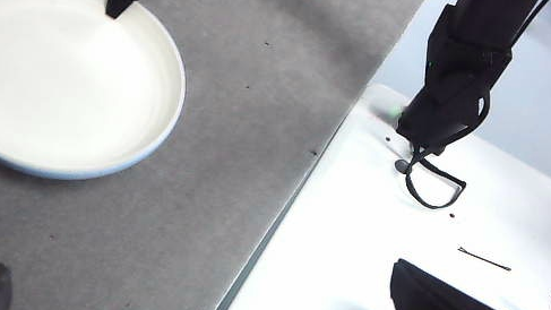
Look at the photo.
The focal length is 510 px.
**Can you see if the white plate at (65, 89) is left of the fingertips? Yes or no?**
yes

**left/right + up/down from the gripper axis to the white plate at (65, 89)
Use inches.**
left by 5.3 inches, down by 1.8 inches

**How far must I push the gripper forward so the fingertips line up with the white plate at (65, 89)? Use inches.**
roughly 14.9 inches

